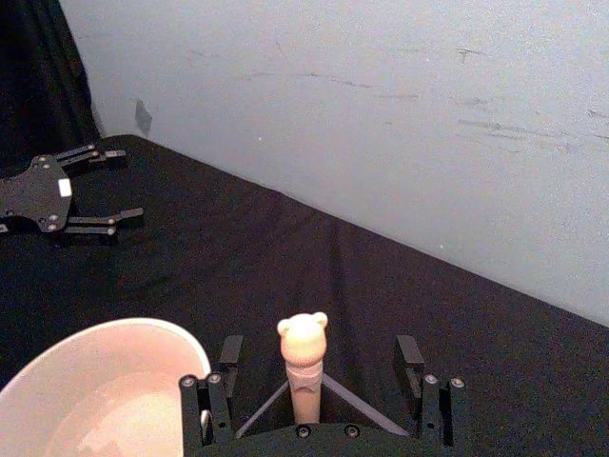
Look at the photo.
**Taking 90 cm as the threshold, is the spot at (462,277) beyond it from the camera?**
No

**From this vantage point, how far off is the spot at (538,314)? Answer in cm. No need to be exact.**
36 cm

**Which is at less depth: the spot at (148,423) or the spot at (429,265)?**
The spot at (148,423)

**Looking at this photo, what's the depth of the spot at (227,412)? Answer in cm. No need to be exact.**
12 cm

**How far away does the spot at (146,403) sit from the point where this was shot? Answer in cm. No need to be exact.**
28 cm

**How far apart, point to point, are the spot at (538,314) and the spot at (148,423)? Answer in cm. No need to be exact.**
35 cm

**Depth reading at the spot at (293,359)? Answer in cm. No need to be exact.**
16 cm

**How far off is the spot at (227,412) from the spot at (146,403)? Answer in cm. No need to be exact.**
20 cm

